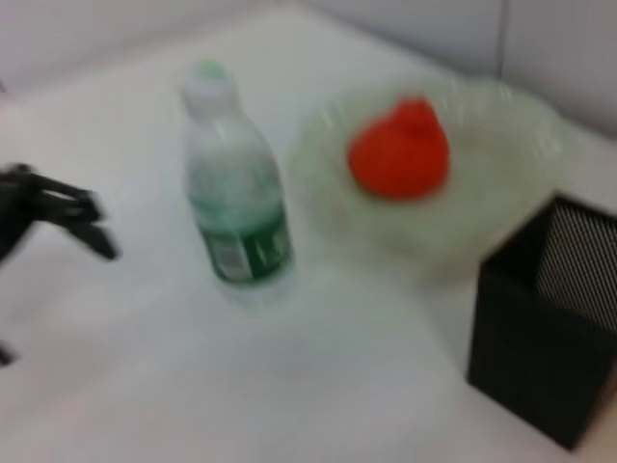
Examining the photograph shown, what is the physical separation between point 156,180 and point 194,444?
284mm

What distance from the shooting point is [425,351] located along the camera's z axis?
378 millimetres

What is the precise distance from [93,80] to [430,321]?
55.2cm

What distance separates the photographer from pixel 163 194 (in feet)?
1.774

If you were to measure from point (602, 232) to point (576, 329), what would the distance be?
6.7 centimetres

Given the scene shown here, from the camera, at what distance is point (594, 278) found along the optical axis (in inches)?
12.75

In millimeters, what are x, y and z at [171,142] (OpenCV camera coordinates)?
(-150, -94, 609)

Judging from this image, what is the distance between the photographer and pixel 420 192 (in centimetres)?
46.0

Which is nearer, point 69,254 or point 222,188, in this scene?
point 222,188

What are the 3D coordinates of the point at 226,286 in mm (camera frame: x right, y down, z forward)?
(-62, 38, 409)

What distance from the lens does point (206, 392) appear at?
1.228 feet

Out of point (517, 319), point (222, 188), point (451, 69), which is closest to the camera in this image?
point (517, 319)

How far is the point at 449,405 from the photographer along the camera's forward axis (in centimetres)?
34.9

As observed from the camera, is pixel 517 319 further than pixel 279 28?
No

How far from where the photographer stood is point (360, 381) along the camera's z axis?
367 millimetres

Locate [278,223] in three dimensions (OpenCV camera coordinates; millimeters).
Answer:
(-24, -6, 378)

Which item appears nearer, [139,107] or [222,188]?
[222,188]

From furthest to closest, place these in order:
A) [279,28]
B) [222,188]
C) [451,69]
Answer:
[279,28] > [451,69] > [222,188]

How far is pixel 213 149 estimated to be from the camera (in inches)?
13.30

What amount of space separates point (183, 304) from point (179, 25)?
529 mm

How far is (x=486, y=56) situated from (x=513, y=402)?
406mm

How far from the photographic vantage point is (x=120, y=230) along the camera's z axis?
50.8 centimetres

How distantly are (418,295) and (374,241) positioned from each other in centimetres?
6.4
